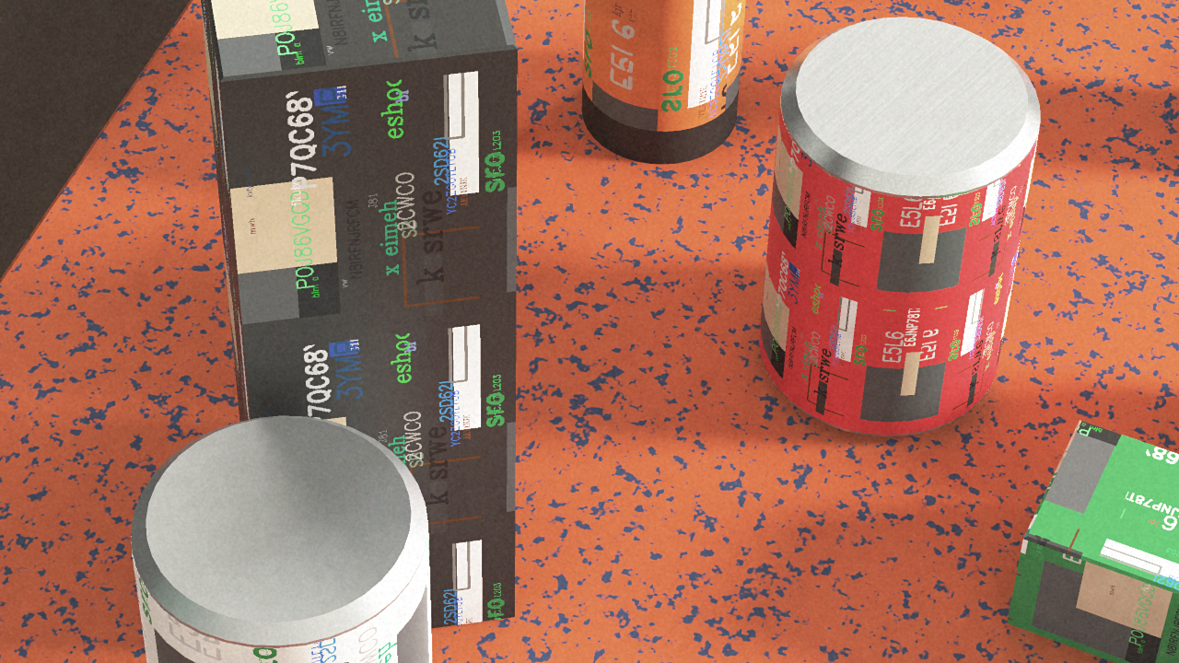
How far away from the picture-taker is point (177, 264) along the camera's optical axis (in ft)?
3.260

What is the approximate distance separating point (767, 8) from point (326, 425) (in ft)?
1.099

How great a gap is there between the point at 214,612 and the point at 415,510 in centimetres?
5.8

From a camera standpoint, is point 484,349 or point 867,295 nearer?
point 484,349

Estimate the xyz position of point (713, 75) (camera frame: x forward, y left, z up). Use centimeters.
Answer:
(100.7, -4.0, 8.2)

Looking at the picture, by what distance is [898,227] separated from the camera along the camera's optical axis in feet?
2.887

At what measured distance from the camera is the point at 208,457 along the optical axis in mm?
796

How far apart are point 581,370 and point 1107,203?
187 millimetres

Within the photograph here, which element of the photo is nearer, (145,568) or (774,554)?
(145,568)

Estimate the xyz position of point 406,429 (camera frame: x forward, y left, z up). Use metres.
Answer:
(0.832, 0.048, -0.026)

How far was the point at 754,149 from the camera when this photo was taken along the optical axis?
1.034 m

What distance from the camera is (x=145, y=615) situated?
78.7cm

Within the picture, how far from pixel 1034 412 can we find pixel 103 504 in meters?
0.282

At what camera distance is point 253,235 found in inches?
30.26

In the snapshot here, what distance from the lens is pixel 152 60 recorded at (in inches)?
41.65

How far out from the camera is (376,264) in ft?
2.572

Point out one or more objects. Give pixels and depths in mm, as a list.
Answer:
- can (895, 224): 879 mm

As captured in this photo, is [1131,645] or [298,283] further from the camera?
[1131,645]
